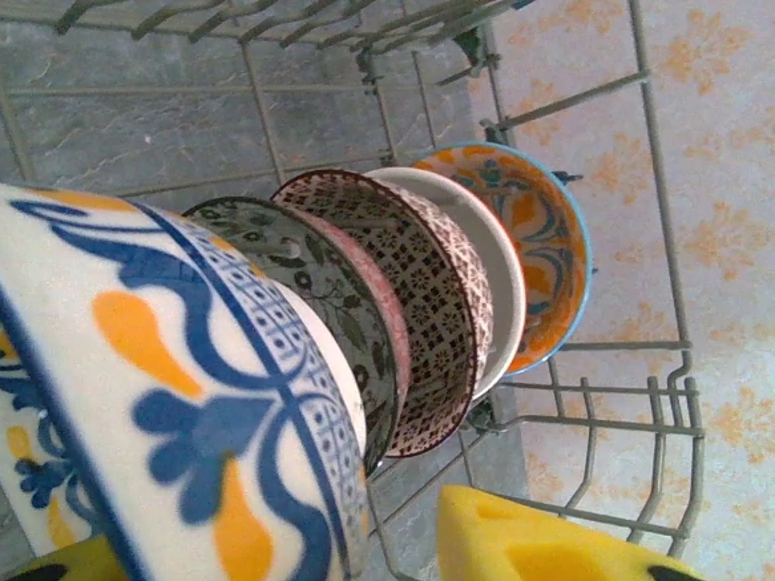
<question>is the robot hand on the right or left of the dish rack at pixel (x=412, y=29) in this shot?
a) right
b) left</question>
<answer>b)</answer>
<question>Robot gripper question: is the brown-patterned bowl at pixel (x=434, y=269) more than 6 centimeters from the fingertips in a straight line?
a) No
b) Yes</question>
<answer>b)</answer>
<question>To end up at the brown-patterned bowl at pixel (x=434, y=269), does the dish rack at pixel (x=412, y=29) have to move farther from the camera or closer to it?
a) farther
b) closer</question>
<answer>b)</answer>
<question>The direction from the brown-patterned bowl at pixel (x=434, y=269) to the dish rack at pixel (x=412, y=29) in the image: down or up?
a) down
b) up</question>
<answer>b)</answer>
